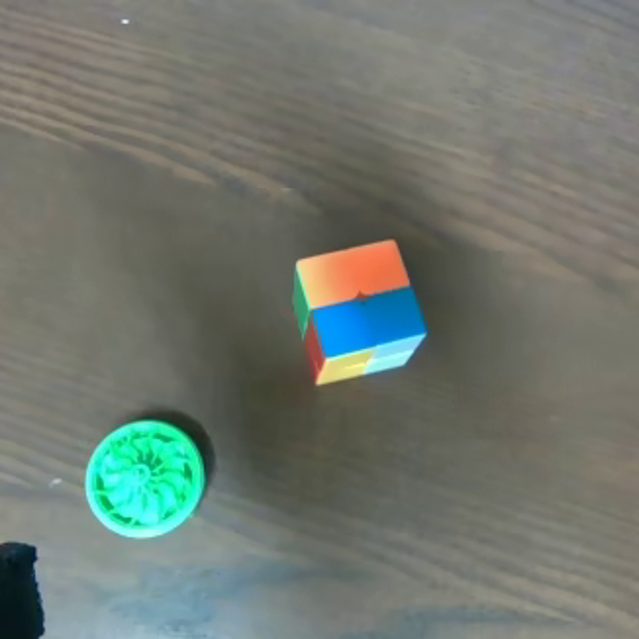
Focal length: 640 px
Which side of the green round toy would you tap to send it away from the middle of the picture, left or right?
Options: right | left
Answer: right
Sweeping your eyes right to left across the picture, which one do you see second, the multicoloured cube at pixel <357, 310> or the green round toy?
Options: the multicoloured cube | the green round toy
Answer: the green round toy
